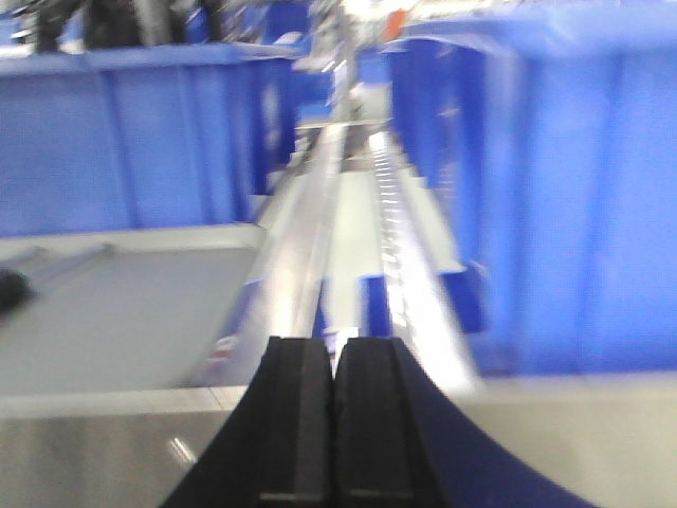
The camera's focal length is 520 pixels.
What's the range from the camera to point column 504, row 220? Approx. 238 mm
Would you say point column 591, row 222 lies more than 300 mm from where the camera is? Nope
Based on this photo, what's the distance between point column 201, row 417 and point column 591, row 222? Approx. 171 mm
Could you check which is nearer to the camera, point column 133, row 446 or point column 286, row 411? Point column 286, row 411
